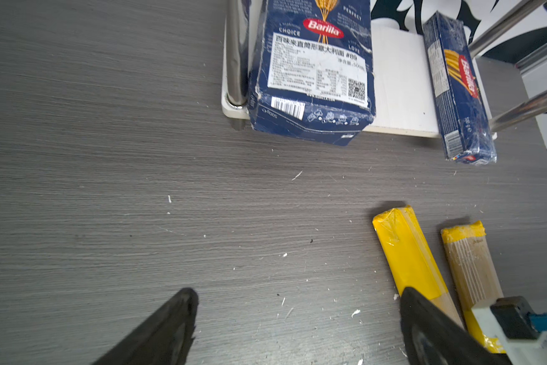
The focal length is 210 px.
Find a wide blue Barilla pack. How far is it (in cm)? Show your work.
Location: (312, 72)
Endpoints: (249, 72), (372, 72)
Span in the image = 372 - 249 = 123 px
True span ~ 14.8 cm
Depth = focal length * true span / span in the image = 210 * 14.8 / 123 = 25.3 cm
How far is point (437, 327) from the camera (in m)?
0.07
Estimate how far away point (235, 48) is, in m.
0.20
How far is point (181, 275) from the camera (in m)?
0.27
